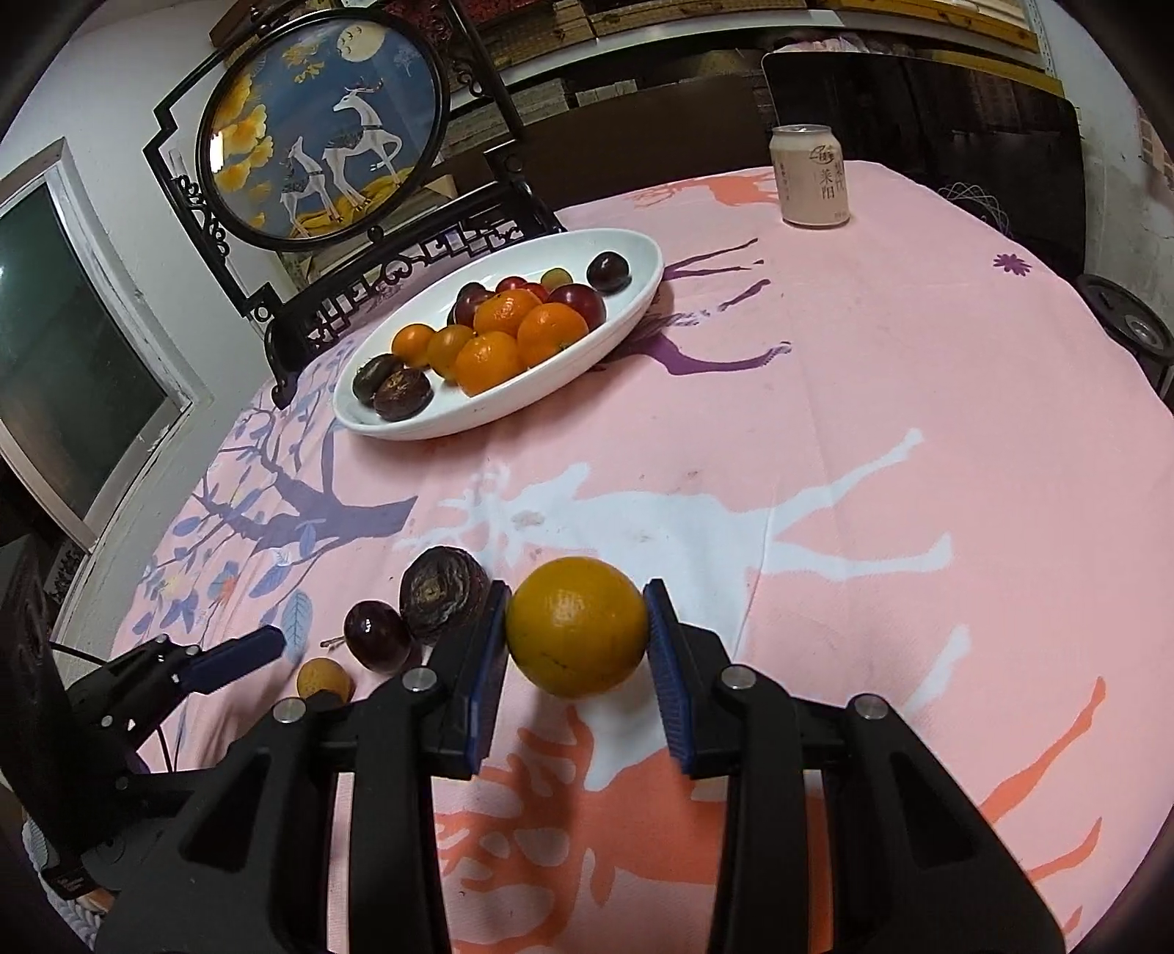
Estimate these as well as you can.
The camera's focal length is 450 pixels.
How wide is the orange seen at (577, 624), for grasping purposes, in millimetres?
I'd say 35 millimetres.

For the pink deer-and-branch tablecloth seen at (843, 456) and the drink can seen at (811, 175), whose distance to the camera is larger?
The drink can, by depth.

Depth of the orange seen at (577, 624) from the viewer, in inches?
3.9 inches.

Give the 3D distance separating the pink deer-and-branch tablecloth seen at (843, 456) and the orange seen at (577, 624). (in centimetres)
The distance is about 12.9 centimetres.

